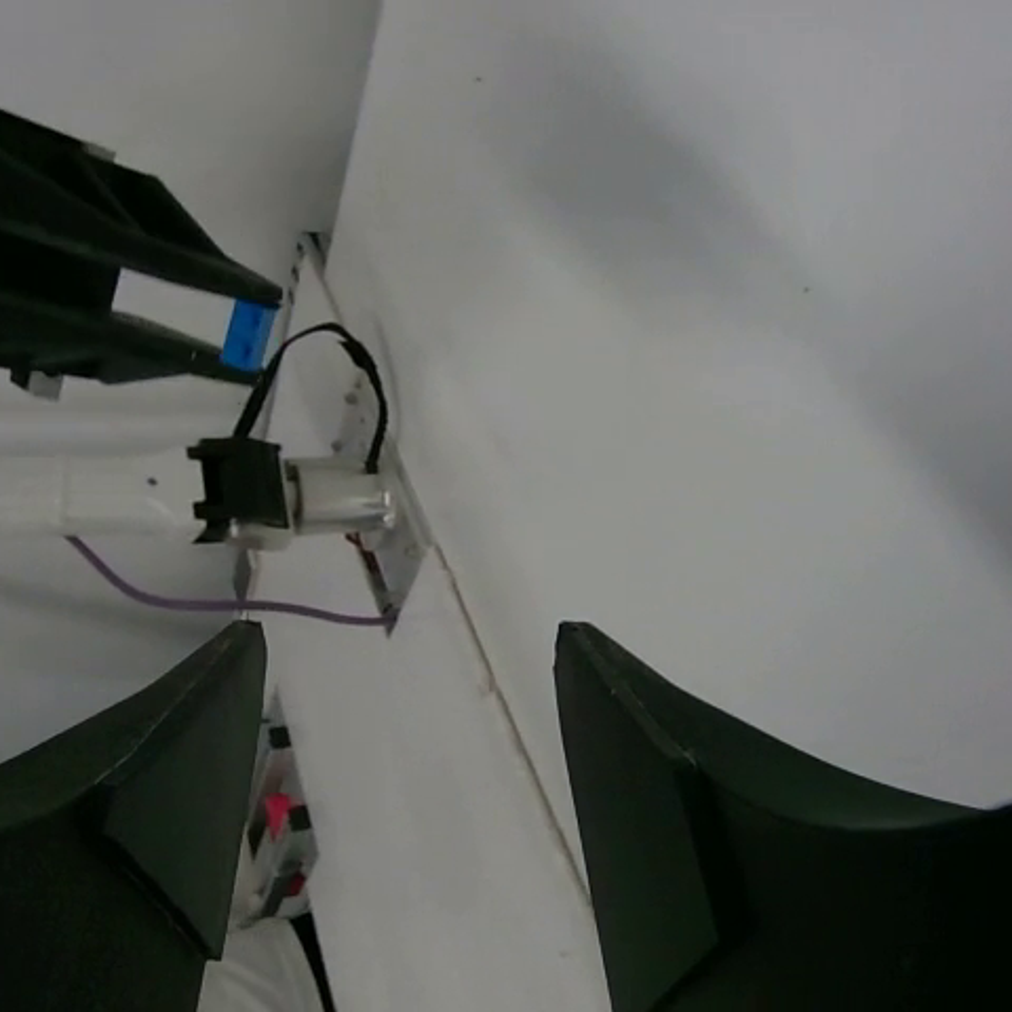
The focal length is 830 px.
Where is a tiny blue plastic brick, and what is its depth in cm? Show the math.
Pixel: (251, 321)
Edge pixels: (239, 368), (255, 304)
Size in the image = sqrt((255 - 239)^2 + (368 - 304)^2) = 66 px
Physical size: about 1.6 cm
Distance = focal length * physical size / size in the image = 830 * 1.6 / 66 = 20.1 cm
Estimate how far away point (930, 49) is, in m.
0.268
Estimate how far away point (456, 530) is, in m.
0.604
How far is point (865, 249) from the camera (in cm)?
29.4
